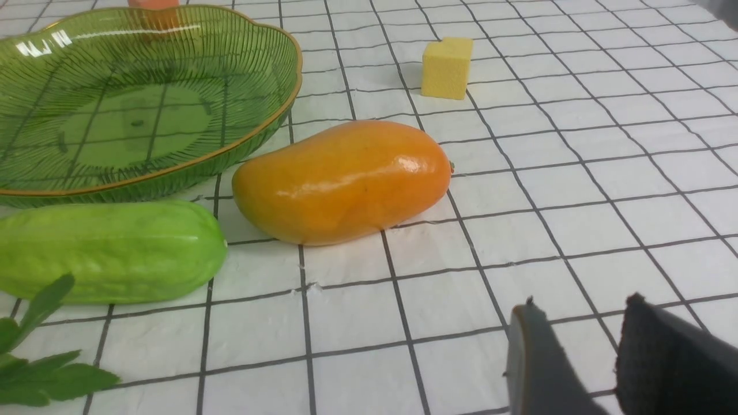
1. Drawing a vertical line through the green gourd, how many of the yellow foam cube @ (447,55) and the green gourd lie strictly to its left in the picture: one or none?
none
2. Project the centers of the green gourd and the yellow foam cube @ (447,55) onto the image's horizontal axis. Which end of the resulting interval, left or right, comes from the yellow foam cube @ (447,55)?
right
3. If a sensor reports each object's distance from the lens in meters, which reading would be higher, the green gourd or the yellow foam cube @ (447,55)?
the yellow foam cube
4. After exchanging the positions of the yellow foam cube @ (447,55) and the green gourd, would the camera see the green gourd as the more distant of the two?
yes
